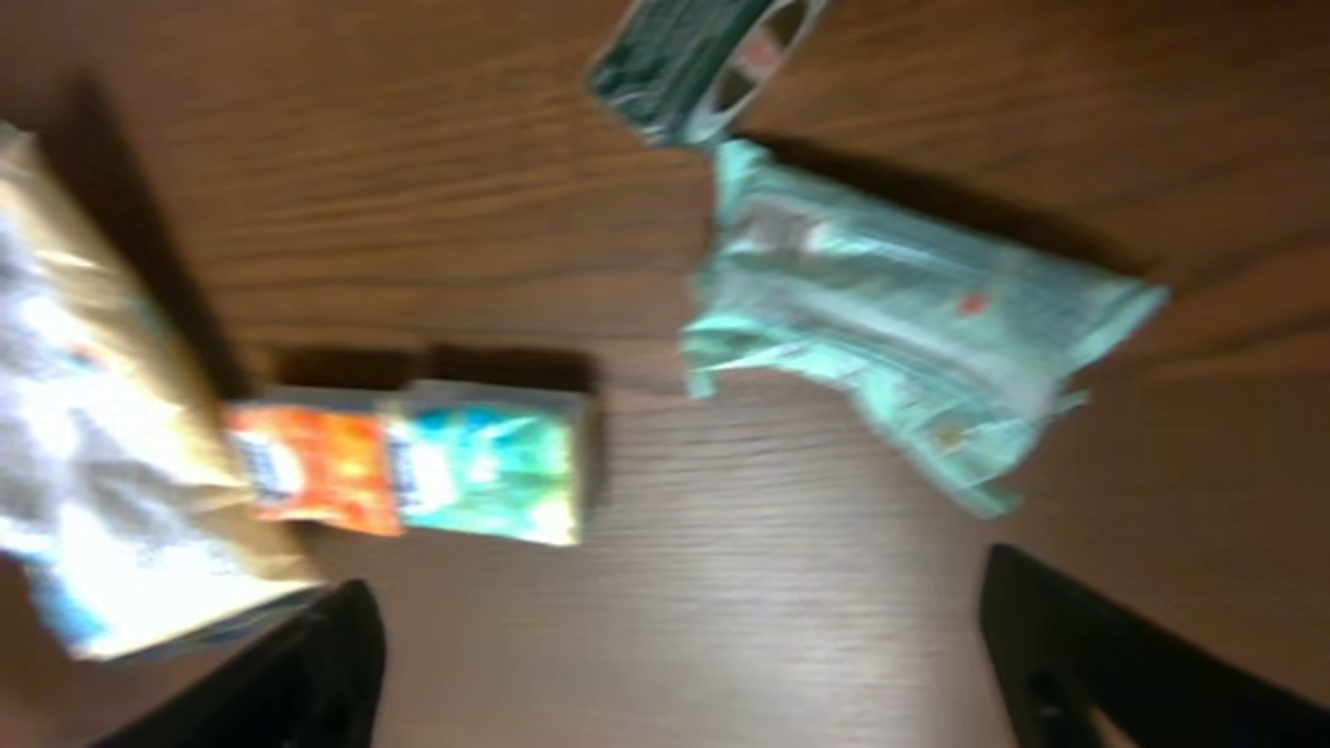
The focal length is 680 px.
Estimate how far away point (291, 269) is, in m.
0.274
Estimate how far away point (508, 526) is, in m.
0.246
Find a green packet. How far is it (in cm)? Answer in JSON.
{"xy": [861, 298], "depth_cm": 18.8}
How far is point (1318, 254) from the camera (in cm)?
18.3
